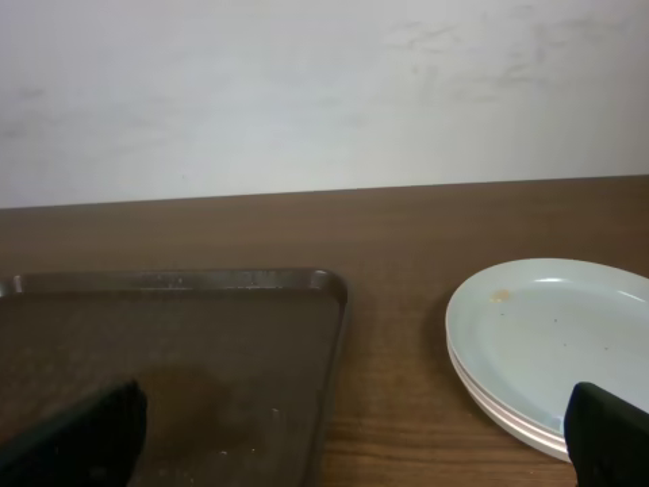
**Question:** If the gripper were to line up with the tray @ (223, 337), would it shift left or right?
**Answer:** left

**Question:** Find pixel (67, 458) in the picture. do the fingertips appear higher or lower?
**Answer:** higher

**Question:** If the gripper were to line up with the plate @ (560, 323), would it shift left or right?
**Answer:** right

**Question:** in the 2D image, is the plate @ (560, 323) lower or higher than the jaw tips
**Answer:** higher

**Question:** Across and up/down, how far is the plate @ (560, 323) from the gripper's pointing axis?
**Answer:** 15.9 centimeters to the right; 12.8 centimeters down

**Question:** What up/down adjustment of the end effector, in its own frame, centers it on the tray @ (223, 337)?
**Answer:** 16.0 centimeters down

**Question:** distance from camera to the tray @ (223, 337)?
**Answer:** approximately 37.6 centimeters

